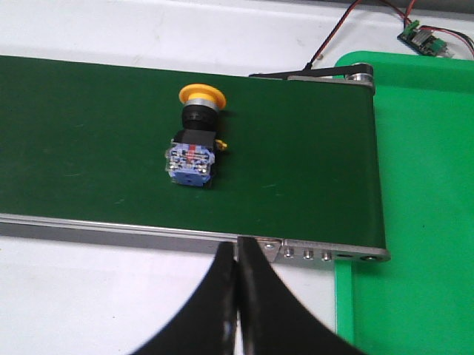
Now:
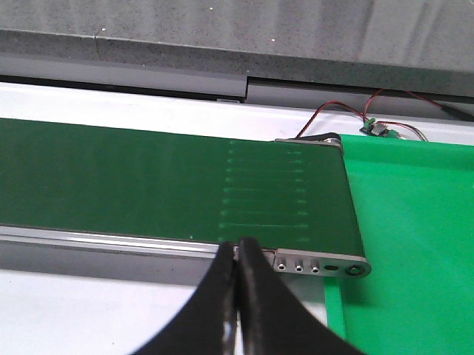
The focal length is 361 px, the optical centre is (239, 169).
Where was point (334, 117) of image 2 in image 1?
[367, 17]
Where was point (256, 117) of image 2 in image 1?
[266, 20]
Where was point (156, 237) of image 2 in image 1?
[146, 224]
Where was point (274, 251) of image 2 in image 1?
[281, 241]
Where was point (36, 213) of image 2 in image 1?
[5, 193]
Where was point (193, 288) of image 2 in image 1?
[194, 255]
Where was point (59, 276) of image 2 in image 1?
[51, 242]
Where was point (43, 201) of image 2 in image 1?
[10, 176]
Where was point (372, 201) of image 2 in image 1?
[402, 144]
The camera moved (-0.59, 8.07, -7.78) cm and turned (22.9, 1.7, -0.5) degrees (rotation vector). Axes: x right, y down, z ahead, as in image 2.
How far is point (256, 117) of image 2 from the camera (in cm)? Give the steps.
Match in image 1: (266, 20)
Lens distortion: small
With the camera's turn undone = (266, 20) rotated by (-22.9, -1.7, 0.5) degrees = (254, 172)
Disparity in y = 172 - 117 = 55 px
Pixels from centre = 172 - 169 = 3 px
Depth = (focal length × move down - pixels from centre × move ahead) / disparity = (361 × 8.07 - 3 × (-7.78)) / 55 = (2913.27 - (-23.34)) / 55 = 2936.61 / 55 = 53.4 cm
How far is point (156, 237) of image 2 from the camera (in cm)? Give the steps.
Match in image 1: (146, 224)
Lens distortion: small
With the camera's turn undone = (146, 224) rotated by (-22.9, -1.7, 0.5) degrees = (117, 391)
Disparity in y = 391 - 237 = 154 px
Pixels from centre = 391 - 169 = 222 px
Depth = (focal length × move down - pixels from centre × move ahead) / disparity = (361 × 8.07 - 222 × (-7.78)) / 154 = (2913.27 - (-1727.16)) / 154 = 4640.43 / 154 = 30.1 cm
